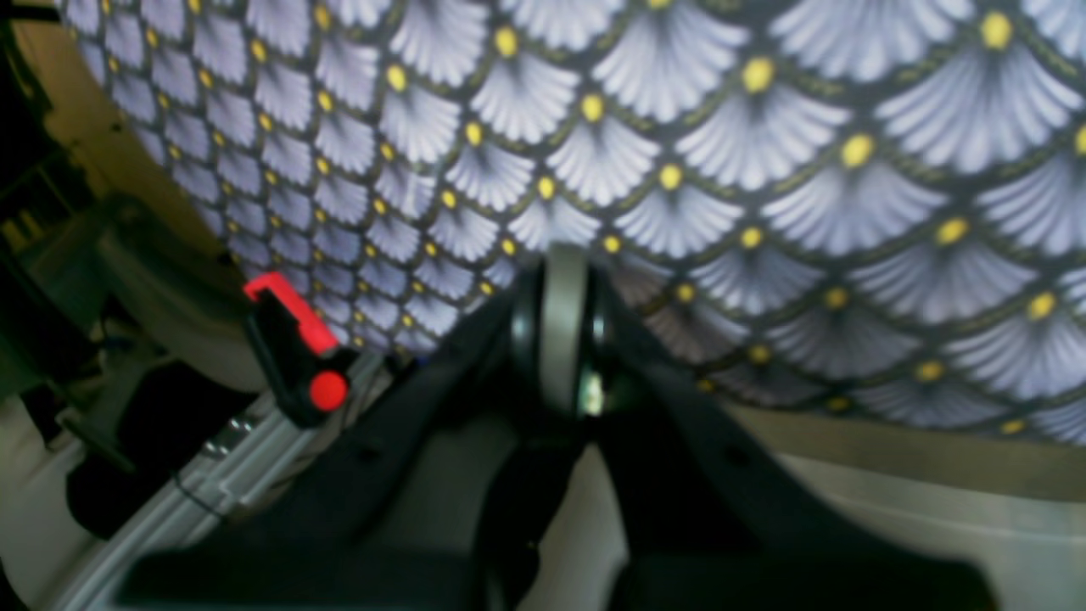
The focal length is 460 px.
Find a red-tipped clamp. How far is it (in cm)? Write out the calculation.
Position in the image: (293, 339)
Edge pixels: (264, 274), (326, 416)
Span in the image = √((326 − 264)² + (416 − 274)²) = 155 px
True span ≈ 8.9 cm
Depth = focal length × true span ÷ span in the image = 460 × 8.9 ÷ 155 = 26.4 cm
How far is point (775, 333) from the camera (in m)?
0.133
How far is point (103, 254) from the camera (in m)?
1.051
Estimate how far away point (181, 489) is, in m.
0.473
